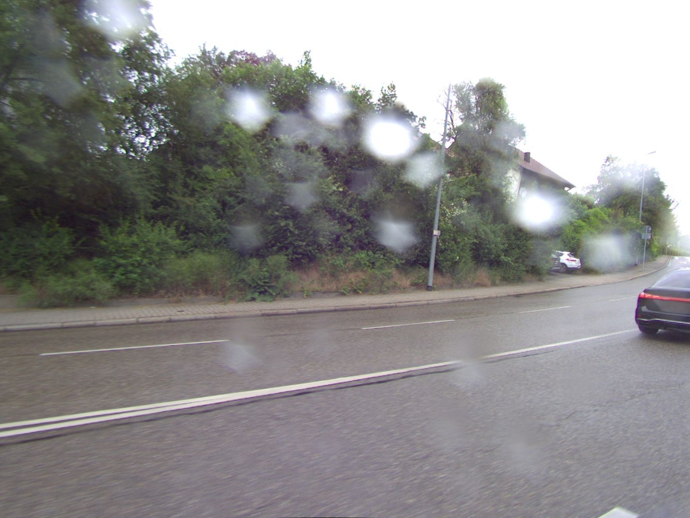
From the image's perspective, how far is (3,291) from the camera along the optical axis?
10524mm

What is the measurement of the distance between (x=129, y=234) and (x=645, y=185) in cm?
4538

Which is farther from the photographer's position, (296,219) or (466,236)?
(466,236)

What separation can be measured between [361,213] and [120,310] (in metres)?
10.2

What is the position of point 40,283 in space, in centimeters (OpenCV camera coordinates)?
(-812, 64, 1102)

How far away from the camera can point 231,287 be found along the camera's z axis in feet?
43.4

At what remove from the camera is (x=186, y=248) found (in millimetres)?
13252

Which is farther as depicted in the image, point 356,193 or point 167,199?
point 356,193

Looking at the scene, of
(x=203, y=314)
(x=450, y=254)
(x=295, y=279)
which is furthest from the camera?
(x=450, y=254)

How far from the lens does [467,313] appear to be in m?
11.6

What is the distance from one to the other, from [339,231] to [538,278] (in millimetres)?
12452

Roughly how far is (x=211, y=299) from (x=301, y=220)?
4065 mm

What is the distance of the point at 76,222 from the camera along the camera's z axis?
40.6 ft

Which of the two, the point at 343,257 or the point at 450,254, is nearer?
the point at 343,257

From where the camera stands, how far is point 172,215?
13768 millimetres

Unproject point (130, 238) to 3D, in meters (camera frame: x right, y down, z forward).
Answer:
(-6.11, -0.55, 11.86)

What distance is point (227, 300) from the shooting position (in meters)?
12.5

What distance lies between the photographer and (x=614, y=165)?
43081mm

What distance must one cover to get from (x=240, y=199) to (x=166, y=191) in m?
2.46

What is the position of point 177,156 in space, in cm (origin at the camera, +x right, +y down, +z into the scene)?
(-597, -349, 1491)

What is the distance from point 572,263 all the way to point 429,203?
657 inches

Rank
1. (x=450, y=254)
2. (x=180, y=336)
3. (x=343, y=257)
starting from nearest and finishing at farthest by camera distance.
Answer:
(x=180, y=336) < (x=343, y=257) < (x=450, y=254)

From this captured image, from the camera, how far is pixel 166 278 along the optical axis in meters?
12.2
